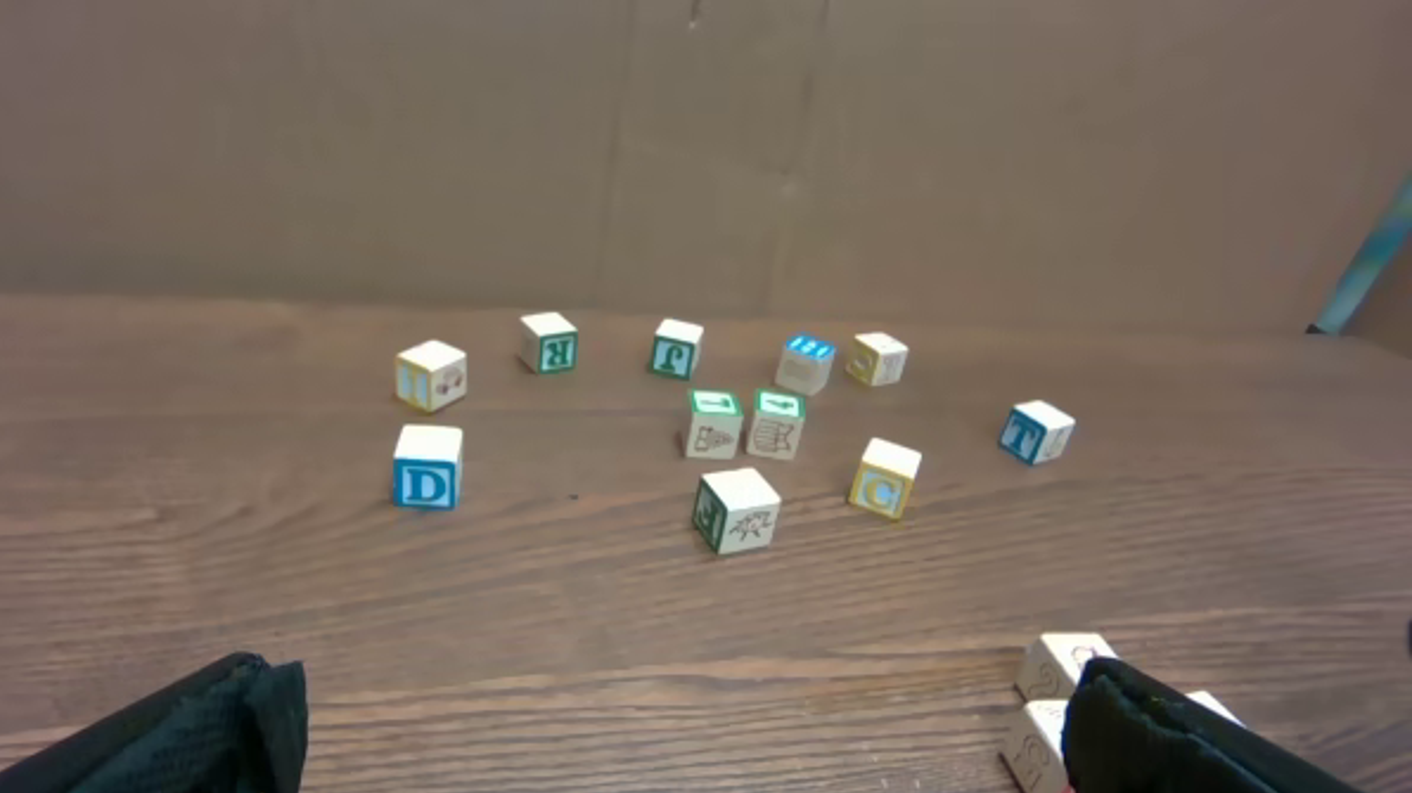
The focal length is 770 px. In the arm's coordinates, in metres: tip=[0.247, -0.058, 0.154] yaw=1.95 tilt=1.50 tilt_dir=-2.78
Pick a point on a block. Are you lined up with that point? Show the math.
Block: pixel (735, 517)
Where the gripper would land, going straight down: below the picture
Gap right in the picture ≈ 0.061 m
Gap up in the picture ≈ 0.236 m
Picture right, in the arm's axes = (cos(yaw), sin(yaw)) = (cos(1.95), sin(1.95)) = (-0.370, 0.929)
Picture up, in the arm's axes = (-sin(yaw), cos(yaw)) = (-0.929, -0.370)
Move = gap right × picture right + gap up × picture up = 0.061 × (-0.370, 0.929) + 0.236 × (-0.929, -0.370) = (-0.242, -0.031) m
Target = tip + move = (0.247, -0.058) + (-0.242, -0.031) = (0.005, -0.089) m
Length of the move = √((-0.242)² + (-0.031)²) = 0.244 m
Lined up (within 0.02 m)? 0.244 ≥ 0.02, so no
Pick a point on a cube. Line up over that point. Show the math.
Cube: pixel (429, 365)
Where the gripper would land, going straight down: below the picture
Gap right in the picture ≈ -0.111 m
Gap up in the picture ≈ 0.339 m
Picture right, in the arm's axes = (cos(yaw), sin(yaw)) = (cos(1.95), sin(1.95)) = (-0.370, 0.929)
Picture up, in the arm's axes = (-sin(yaw), cos(yaw)) = (-0.929, -0.370)
Move = gap right × picture right + gap up × picture up = -0.111 × (-0.370, 0.929) + 0.339 × (-0.929, -0.370) = (-0.274, -0.229) m
Target = tip + move = (0.247, -0.058) + (-0.274, -0.229) = (-0.027, -0.287) m
Length of the move = √((-0.274)² + (-0.229)²) = 0.357 m
Already lined up (within 0.02 m)? 0.357 ≥ 0.02, so no
